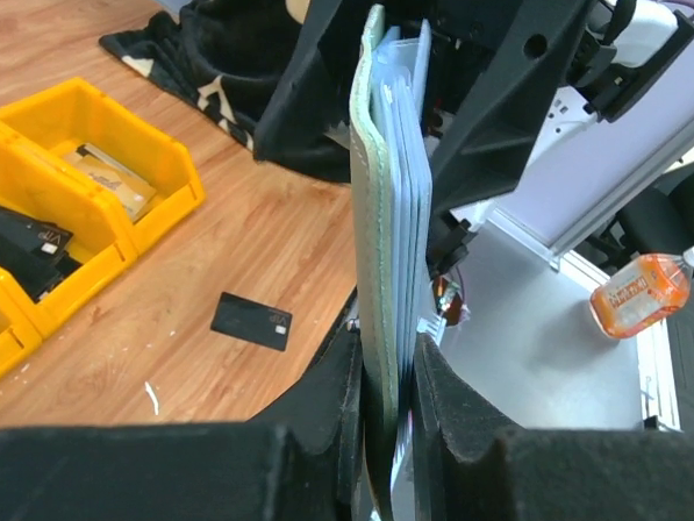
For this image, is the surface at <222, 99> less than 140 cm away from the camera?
Yes
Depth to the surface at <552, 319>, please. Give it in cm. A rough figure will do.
82 cm or so.
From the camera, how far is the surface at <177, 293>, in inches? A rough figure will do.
Estimated at 22 in.
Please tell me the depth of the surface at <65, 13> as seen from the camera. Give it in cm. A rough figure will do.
Close to 76 cm.
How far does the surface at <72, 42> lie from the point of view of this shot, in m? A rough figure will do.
The depth is 0.73 m.
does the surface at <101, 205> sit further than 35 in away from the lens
No
